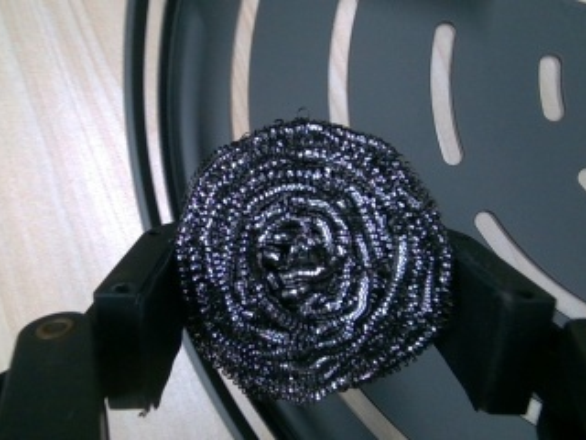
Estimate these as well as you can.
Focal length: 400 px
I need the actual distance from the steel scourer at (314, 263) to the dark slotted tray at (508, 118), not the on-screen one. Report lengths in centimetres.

13.5 centimeters.

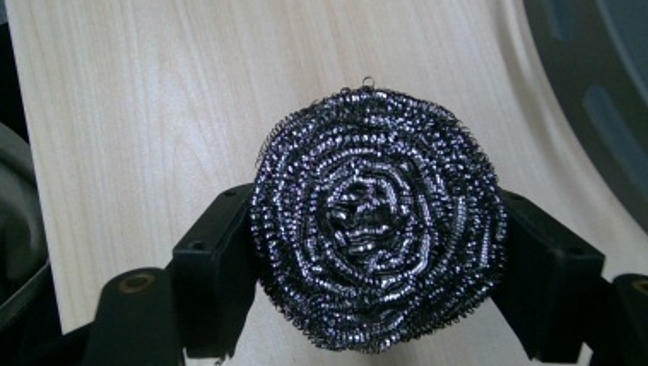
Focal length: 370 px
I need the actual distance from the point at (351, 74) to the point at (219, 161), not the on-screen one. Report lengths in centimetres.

7.1 centimeters.

